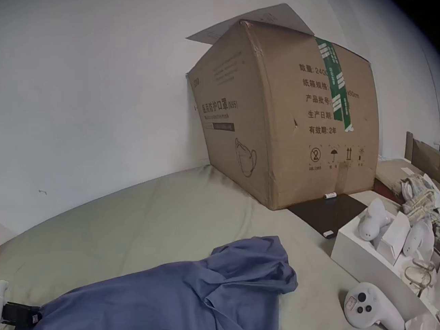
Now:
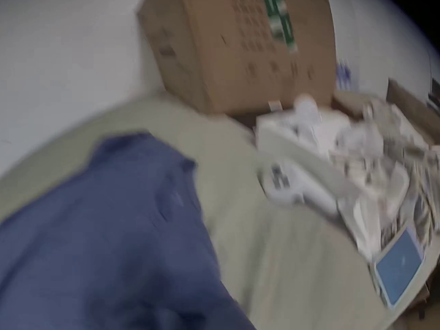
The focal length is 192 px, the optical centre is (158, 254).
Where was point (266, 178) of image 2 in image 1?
[350, 304]
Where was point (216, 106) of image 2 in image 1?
[281, 199]
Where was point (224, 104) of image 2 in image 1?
[288, 197]
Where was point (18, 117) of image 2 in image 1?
[59, 170]
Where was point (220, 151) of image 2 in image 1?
[299, 262]
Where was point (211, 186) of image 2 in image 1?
[299, 311]
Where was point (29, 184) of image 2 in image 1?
[66, 252]
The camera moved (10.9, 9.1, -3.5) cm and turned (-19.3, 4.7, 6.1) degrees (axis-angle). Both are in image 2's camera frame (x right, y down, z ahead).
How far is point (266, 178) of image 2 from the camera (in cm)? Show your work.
Match in image 1: (350, 304)
Lens distortion: too large to triangulate
Estimated depth ≈ 25.6 cm
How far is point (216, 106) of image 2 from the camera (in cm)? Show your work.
Match in image 1: (281, 199)
Lens distortion: too large to triangulate
Estimated depth ≈ 41.3 cm
